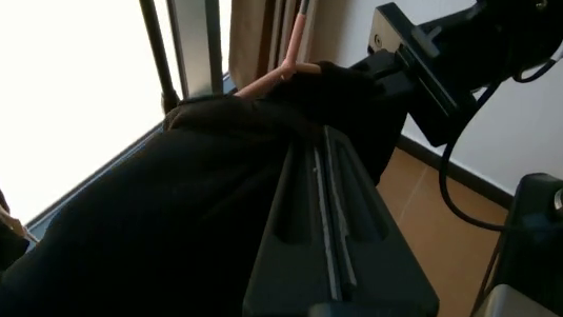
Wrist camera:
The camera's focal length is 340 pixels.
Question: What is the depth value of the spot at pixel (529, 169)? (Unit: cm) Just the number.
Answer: 125.9

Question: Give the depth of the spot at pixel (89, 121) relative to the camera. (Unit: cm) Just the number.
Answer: 132.0

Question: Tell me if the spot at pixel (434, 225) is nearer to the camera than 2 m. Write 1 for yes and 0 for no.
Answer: 1

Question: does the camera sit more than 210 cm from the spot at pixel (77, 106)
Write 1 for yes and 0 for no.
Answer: 0

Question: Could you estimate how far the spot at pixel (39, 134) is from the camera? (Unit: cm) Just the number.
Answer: 120.7

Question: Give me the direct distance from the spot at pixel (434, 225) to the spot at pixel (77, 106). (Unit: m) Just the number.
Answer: 1.464

